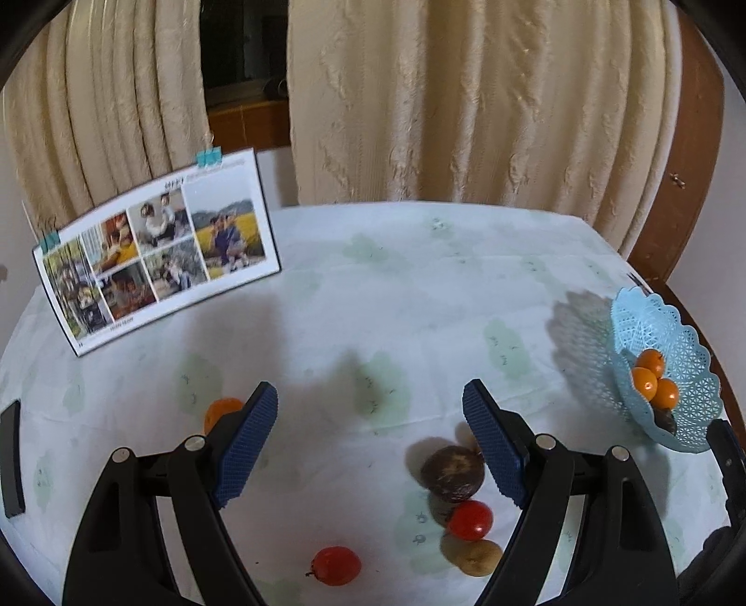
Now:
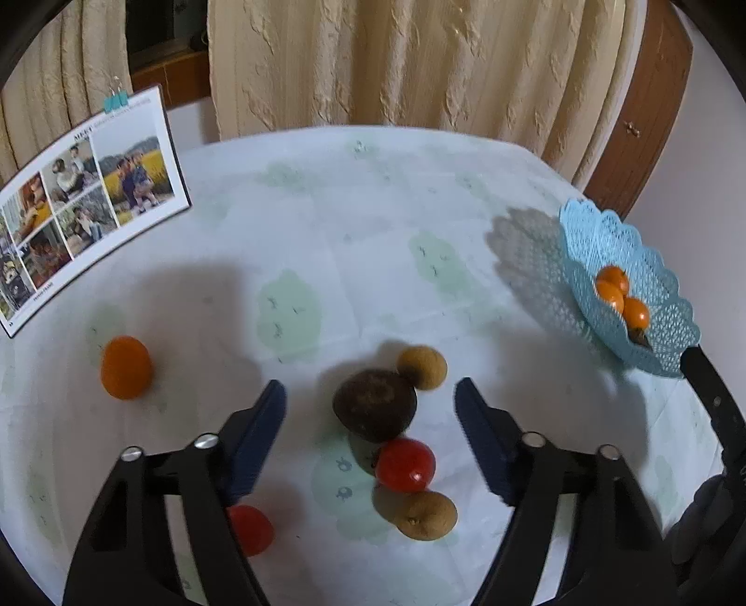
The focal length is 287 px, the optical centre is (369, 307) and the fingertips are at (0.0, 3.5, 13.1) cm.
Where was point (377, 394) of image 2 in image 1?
[457, 467]
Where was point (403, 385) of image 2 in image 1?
[477, 462]
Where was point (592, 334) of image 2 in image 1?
[627, 414]
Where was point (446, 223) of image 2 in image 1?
[514, 311]
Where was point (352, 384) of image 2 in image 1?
[437, 458]
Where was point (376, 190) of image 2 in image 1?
[453, 275]
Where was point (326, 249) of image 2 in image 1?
[411, 333]
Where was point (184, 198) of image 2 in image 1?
[276, 263]
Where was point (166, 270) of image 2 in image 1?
[261, 334]
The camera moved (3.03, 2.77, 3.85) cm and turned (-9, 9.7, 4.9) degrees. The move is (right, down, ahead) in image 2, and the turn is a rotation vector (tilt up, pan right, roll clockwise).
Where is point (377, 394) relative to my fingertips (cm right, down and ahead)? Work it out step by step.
In image 1: (457, 467)
Lens distortion: too large to triangulate
Estimated depth ≈ 13.4 cm
Right of the camera ≈ 0.3 cm
Down from the camera ≈ 4.2 cm
Offset = (right, down, depth) − fingertips = (0.3, 4.2, 13.4) − (0.0, 3.5, 13.1) = (0.3, 0.7, 0.3) cm
If I closed now, would that point be between the fingertips? yes
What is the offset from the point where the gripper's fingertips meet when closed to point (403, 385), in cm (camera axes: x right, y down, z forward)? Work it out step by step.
In image 1: (477, 462)
Lens distortion: too large to triangulate
Estimated depth ≈ 14.0 cm
Right of the camera = (x − centre x) × depth / focal length = (403 − 369) × 14.0 / 287 = 1.7 cm
Down from the camera = (y − centre y) × depth / focal length = (385 − 307) × 14.0 / 287 = 3.8 cm
Offset = (right, down, depth) − fingertips = (1.7, 3.8, 14.0) − (0.0, 3.5, 13.1) = (1.7, 0.3, 0.9) cm
If I closed now, would that point be between the fingertips? maybe
